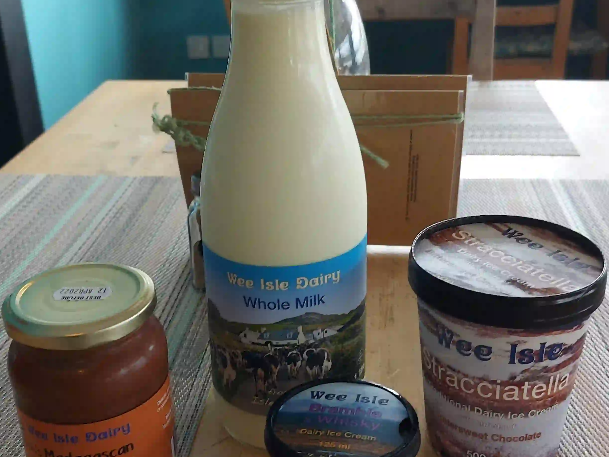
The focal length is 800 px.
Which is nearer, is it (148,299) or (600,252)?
(148,299)

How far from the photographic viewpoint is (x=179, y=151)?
0.71m

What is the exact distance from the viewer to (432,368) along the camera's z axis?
454 mm

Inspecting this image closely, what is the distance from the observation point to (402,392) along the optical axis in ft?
1.81

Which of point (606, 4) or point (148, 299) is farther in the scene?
point (606, 4)

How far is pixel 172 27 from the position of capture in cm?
302

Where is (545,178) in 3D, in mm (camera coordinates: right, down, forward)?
(271, -56, 895)

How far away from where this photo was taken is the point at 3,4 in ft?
5.13

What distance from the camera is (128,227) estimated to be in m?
0.81

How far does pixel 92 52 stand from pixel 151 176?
5.83ft

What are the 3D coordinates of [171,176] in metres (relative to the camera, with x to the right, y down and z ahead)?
(-0.16, -0.06, 0.93)

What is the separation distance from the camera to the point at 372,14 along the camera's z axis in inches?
53.1

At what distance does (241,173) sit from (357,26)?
0.47 m

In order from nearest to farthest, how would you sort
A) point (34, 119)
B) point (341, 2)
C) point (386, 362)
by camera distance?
1. point (386, 362)
2. point (341, 2)
3. point (34, 119)

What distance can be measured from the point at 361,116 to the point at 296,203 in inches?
10.1

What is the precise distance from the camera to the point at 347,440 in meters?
0.39

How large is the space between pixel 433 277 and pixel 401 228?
0.30m

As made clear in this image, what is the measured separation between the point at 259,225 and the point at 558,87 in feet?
3.02

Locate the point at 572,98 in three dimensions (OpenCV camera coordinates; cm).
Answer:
(39, -19, 117)

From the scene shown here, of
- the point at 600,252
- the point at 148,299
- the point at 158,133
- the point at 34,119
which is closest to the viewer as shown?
the point at 148,299

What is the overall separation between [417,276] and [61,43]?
2.11 m

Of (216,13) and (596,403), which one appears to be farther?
(216,13)

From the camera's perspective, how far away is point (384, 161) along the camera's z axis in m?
0.66
